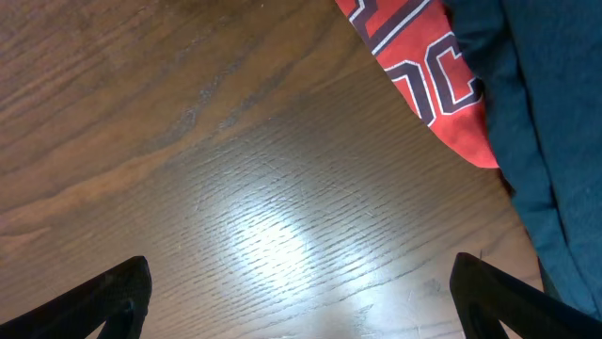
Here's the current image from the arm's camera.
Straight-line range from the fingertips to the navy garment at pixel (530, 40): 0.168 m.
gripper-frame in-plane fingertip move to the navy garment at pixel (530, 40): Right 0.119 m, then up 0.066 m.
